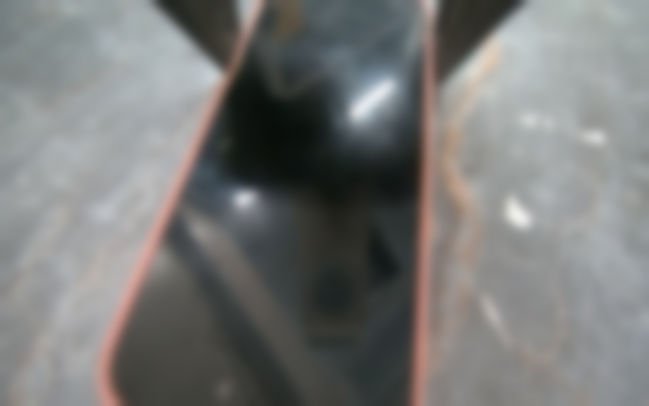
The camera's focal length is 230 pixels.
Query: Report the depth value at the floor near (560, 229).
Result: 7.7 cm
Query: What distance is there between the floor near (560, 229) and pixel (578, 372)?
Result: 4.0 cm
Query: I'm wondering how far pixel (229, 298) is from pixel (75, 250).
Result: 5.4 cm
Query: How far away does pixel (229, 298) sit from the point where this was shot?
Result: 6.9 cm
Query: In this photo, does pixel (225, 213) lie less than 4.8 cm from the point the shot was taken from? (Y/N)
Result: N
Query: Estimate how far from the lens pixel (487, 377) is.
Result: 6.4 cm
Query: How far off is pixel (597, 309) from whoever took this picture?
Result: 7.0 cm
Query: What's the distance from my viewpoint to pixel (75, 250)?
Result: 7.4 cm
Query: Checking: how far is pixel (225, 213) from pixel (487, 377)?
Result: 9.1 cm
